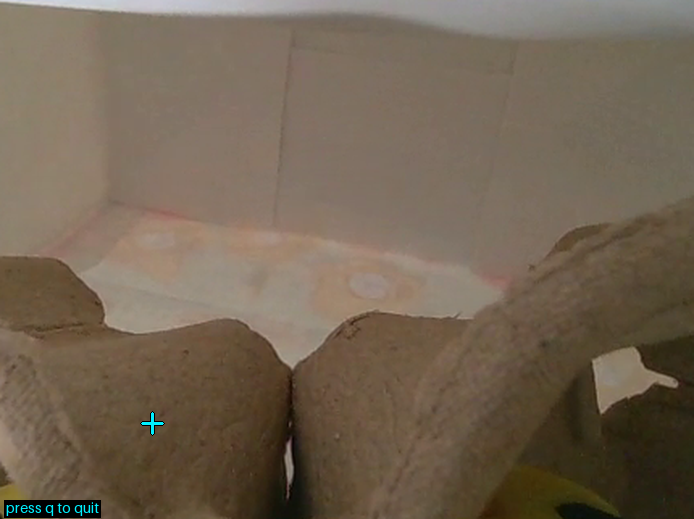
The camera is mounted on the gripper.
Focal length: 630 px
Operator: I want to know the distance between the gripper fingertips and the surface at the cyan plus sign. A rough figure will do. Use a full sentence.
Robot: Measured from the fingertips, the surface at the cyan plus sign is 3 cm away.
